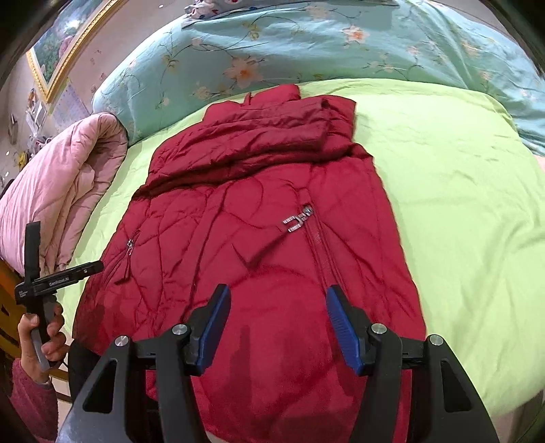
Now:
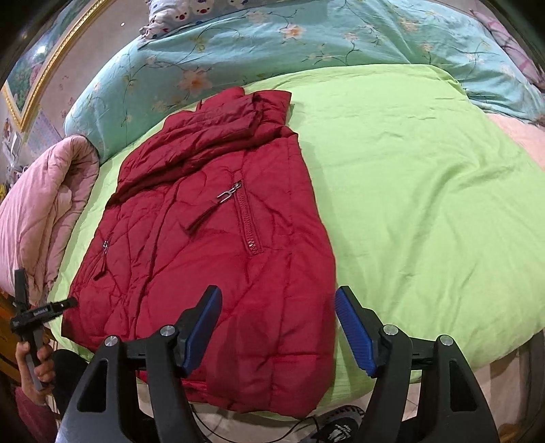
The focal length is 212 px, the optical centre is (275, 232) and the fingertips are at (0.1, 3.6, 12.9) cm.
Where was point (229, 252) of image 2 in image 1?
[308, 306]
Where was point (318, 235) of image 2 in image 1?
[410, 299]
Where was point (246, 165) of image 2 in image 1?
[315, 185]
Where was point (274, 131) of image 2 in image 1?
[347, 148]
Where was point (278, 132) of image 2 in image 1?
[350, 150]
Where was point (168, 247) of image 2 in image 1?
[216, 274]
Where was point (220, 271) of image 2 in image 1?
[296, 327]
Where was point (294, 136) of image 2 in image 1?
[370, 160]
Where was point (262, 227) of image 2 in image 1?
[348, 279]
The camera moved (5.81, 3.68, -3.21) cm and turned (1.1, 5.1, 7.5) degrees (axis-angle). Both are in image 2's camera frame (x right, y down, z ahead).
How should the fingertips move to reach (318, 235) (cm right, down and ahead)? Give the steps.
In image 1: (410, 299)
Lens distortion: too large to triangulate
Depth by eye ≈ 16.2 cm
Right of the camera = (x - centre x) × depth / focal length = (318 - 275) × 16.2 / 212 = 3.3 cm
Down from the camera = (y - centre y) × depth / focal length = (235 - 232) × 16.2 / 212 = 0.2 cm
Offset = (right, down, depth) - fingertips = (3.3, 0.2, 16.2) - (0.1, 3.6, 12.9) = (3.2, -3.4, 3.3) cm
Between the fingers? no
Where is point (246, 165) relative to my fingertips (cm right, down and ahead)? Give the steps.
In image 1: (315, 185)
Lens distortion: small
Corrected for the turn = (315, 185) rotated by (-1.1, -5.1, -7.5) degrees = (290, 186)
Parallax in x = 290 - 246 = 44 px
Pixels from centre = 290 - 275 = 15 px
Depth = (focal length × move right - pixels from centre × move ahead) / parallax = (212 × 5.81 - 15 × (-3.21)) / 44 = (1231.72 - (-48.15)) / 44 = 1279.87 / 44 = 29.1 cm
Right of the camera ≈ -4.1 cm
Down from the camera ≈ -9.6 cm
Offset = (right, down, depth) - fingertips = (-4.1, -9.6, 29.1) - (0.1, 3.6, 12.9) = (-4.2, -13.2, 16.2) cm
Between the fingers? no
